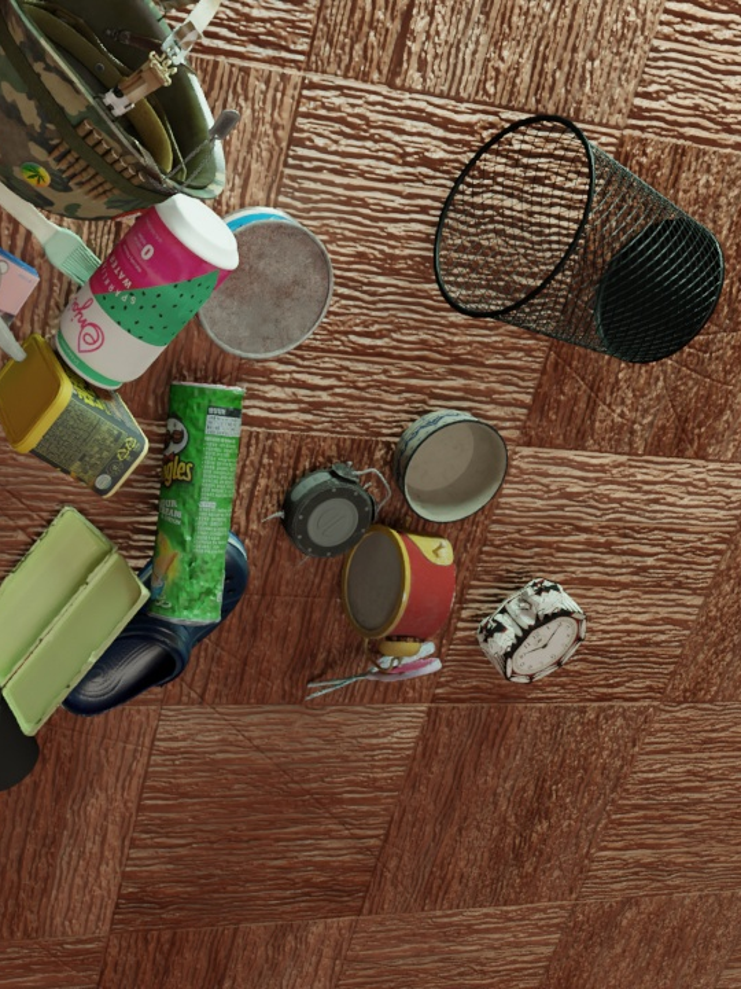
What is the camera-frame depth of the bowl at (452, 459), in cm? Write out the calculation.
Opposite edges: (451, 409), (451, 522)
Actual size parallel to the image plane ≈ 11.4 cm
Size in pixels = 522 - 409 = 113 px
Focal length ≈ 1260 px
Distance from the camera = focal length * actual size / size in pixels = 1260 * 11.4 / 113 = 127.1 cm
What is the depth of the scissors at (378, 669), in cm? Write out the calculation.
Opposite edges: (306, 685), (440, 658)
Actual size parallel to the image plane ≈ 14.9 cm
Size in pixels = sqrt((440 - 306)^2 + (685 - 658)^2) = 137 px
Distance from the camera = focal length * actual size / size in pixels = 1260 * 14.9 / 137 = 137.0 cm
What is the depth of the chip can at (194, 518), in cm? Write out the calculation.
Opposite edges: (207, 383), (180, 623)
Actual size parallel to the image plane ≈ 22.4 cm
Size in pixels = sqrt((207 - 180)^2 + (623 - 383)^2) = 242 px
Distance from the camera = focal length * actual size / size in pixels = 1260 * 22.4 / 242 = 116.6 cm
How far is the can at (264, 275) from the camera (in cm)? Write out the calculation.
Opposite edges: (263, 206), (263, 360)
Actual size parallel to the image plane ≈ 13.9 cm
Size in pixels = 360 - 206 = 154 px
Distance from the camera = focal length * actual size / size in pixels = 1260 * 13.9 / 154 = 113.7 cm
